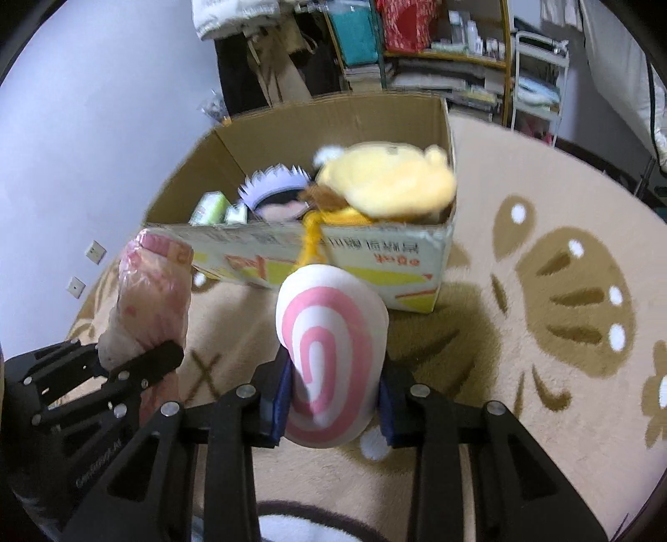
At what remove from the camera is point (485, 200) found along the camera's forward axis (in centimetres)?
23.3

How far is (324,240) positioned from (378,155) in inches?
2.07

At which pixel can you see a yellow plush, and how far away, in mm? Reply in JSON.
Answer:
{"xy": [388, 188], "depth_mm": 104}

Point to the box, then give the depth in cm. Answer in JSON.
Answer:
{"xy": [334, 121], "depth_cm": 21.2}

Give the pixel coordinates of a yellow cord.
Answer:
[311, 246]

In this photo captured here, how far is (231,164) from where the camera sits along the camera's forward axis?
0.922 ft

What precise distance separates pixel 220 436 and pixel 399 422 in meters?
0.052

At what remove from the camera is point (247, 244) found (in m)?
0.163

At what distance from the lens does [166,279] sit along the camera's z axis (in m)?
0.123

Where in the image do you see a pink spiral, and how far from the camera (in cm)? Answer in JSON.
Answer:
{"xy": [329, 350], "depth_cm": 9.2}

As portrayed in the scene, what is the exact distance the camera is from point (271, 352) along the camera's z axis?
8.34 inches

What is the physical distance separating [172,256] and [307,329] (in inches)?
3.69

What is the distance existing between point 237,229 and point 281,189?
0.106 metres

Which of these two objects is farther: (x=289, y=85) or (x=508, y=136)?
(x=289, y=85)

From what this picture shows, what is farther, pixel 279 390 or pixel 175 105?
pixel 175 105

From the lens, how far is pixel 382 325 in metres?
0.095

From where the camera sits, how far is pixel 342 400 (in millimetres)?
89

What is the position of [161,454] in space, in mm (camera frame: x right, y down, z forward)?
(-46, 47, 45)

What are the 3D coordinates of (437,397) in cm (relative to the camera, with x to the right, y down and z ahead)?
(3.4, 3.9, 7.1)

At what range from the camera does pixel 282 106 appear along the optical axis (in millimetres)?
207

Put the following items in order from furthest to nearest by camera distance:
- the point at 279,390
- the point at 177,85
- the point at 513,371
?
the point at 177,85
the point at 513,371
the point at 279,390

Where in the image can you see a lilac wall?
(84, 125)
